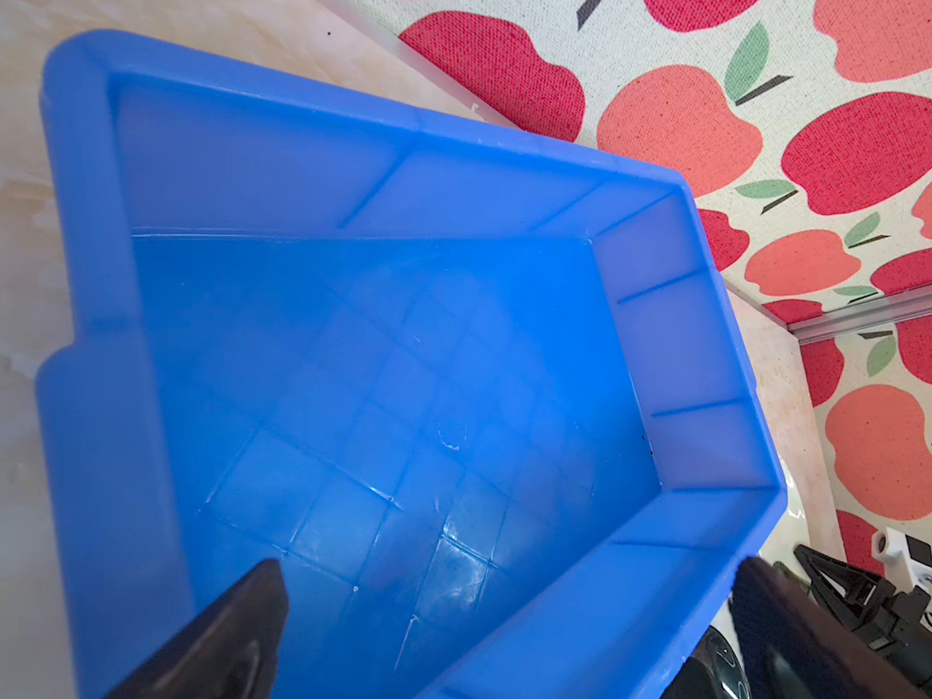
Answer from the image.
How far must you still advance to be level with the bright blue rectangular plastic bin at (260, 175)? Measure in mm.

121

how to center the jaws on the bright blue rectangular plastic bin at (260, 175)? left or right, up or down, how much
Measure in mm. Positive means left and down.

(94, -53)

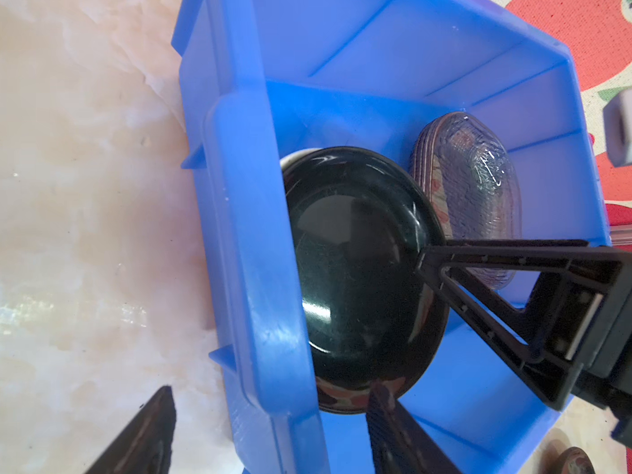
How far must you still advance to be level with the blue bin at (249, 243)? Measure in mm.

18

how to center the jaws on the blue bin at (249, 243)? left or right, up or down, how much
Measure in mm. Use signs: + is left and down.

(6, -43)

